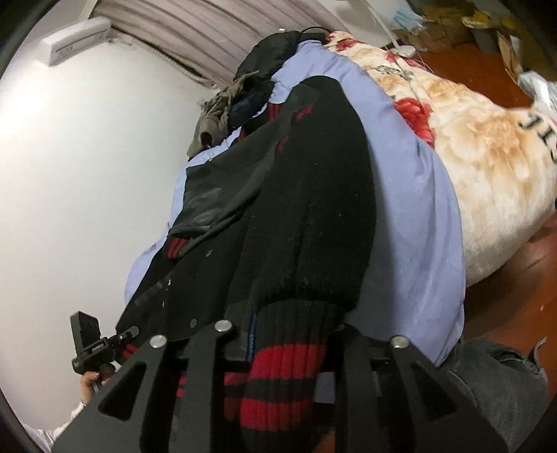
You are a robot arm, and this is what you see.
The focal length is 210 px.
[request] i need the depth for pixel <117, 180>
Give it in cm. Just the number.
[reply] 80.6
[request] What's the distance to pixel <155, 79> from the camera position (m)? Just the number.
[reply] 1.121
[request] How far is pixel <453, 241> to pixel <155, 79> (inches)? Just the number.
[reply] 75.5
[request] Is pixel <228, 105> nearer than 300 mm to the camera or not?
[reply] nope
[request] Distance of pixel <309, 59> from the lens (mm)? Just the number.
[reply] 675
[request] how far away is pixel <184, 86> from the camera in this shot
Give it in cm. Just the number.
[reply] 134.5
